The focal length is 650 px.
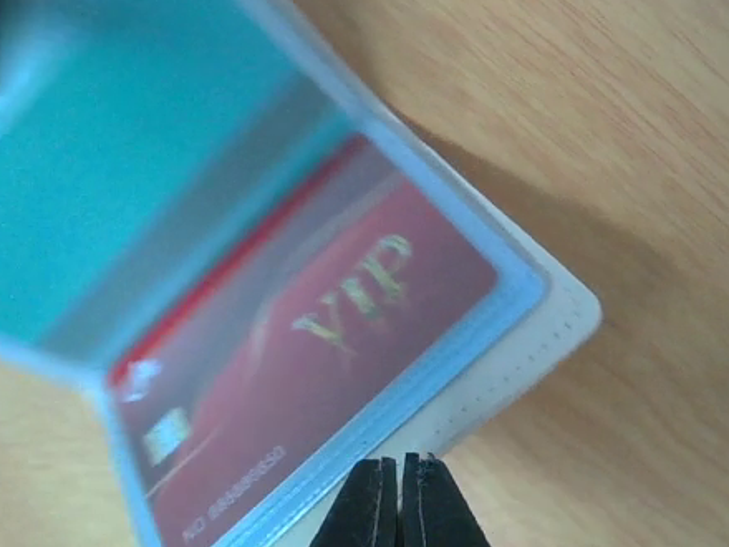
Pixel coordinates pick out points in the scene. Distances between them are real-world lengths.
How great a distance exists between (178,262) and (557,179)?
89 millimetres

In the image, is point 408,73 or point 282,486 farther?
point 408,73

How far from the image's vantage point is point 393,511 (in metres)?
0.08

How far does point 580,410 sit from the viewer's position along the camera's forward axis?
150 mm

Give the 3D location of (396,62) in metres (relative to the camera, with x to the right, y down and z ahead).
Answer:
(0.008, -0.051, 0.155)

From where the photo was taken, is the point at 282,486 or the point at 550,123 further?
the point at 550,123

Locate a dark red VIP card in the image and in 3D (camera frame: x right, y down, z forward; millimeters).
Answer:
[300,368], at (-12, 18, 128)

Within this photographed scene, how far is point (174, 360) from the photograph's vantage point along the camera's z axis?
146 mm

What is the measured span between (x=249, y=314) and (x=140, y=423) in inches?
1.39

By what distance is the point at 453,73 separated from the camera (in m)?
0.15

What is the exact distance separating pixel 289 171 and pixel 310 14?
1.66 inches

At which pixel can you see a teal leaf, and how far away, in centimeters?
[85,203], 13.3 centimeters

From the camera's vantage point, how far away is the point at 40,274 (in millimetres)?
139

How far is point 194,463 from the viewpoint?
0.436 ft

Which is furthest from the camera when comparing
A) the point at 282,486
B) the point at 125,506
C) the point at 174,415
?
the point at 125,506

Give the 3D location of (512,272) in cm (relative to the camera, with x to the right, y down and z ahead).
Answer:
(2.6, 0.0, 11.4)

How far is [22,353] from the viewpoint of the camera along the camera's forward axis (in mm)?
158

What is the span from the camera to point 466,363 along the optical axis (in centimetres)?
11.2

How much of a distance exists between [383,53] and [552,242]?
0.198 feet
